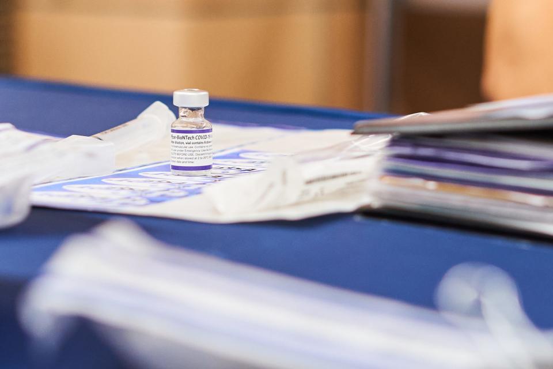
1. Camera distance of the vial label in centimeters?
I'd estimate 46.8 cm.
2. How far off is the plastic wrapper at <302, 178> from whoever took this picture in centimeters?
Maybe 40.7 cm.
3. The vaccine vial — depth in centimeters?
Around 46.7 cm.
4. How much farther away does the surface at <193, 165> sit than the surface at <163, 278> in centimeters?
The surface at <193, 165> is farther by 12.1 cm.
